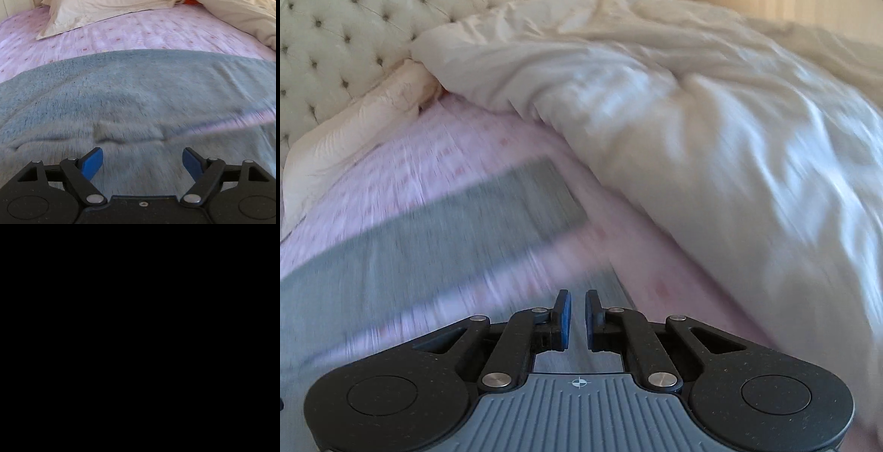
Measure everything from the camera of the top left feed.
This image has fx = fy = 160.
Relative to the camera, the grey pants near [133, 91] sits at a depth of 0.243 meters.
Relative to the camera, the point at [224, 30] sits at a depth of 0.431 meters.
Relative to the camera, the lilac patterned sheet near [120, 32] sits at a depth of 0.394 meters.
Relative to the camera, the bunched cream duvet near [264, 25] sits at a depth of 0.376 meters.
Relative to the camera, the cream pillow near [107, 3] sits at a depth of 0.491 meters.
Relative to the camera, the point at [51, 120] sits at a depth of 0.205 meters.
